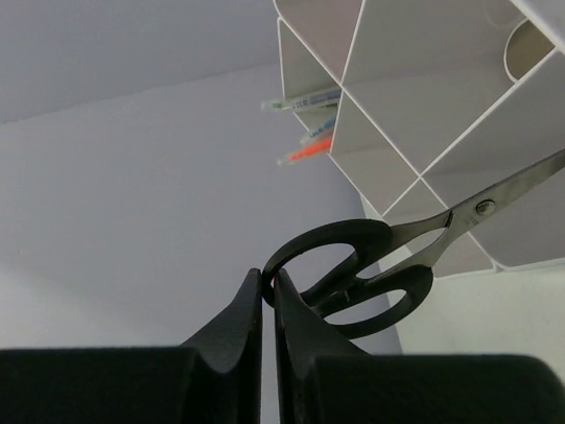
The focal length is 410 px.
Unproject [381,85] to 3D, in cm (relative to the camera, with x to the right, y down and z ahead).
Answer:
(4.4, -5.7, 18.6)

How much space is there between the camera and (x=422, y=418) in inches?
1.20

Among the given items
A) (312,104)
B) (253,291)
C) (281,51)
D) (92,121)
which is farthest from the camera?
(92,121)

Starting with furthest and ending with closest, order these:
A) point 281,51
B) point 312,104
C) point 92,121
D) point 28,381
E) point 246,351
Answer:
point 92,121, point 312,104, point 281,51, point 246,351, point 28,381

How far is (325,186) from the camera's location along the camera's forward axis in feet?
2.680

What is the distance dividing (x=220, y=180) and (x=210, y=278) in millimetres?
196

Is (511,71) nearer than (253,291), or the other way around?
(253,291)

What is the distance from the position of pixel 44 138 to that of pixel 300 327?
93.2cm

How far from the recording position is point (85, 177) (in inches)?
32.78

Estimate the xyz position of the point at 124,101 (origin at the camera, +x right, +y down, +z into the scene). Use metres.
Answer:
(-0.335, -0.233, 0.866)

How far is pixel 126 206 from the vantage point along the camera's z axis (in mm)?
819

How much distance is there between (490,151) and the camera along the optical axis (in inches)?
6.14

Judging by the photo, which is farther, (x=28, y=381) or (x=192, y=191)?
(x=192, y=191)

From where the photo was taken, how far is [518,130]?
13.9 centimetres

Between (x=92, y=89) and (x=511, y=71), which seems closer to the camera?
(x=511, y=71)

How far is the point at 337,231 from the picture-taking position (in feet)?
0.432

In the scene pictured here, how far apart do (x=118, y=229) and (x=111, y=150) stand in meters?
0.167

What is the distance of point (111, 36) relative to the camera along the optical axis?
0.670 meters

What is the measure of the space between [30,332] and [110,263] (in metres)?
0.199

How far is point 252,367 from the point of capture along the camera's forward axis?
0.065 meters

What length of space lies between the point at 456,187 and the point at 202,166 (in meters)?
0.703

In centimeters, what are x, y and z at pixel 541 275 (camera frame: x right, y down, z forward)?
(16.7, 4.1, 26.5)

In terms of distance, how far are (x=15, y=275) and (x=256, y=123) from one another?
22.41 inches
